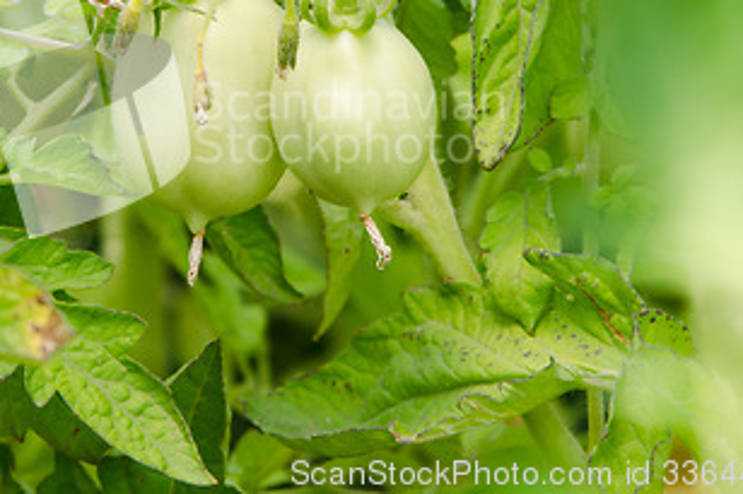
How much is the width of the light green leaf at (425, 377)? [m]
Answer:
Roughly 0.038 m.
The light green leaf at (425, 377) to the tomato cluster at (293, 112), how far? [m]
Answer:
It comes to 0.090 m.
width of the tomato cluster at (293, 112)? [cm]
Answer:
I'd say 6.7 cm.
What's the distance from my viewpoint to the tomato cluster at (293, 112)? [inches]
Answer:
Roughly 17.5 in.
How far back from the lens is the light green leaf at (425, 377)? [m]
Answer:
Roughly 0.488 m from the viewpoint.
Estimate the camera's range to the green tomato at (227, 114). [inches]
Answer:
It's about 17.9 in away.
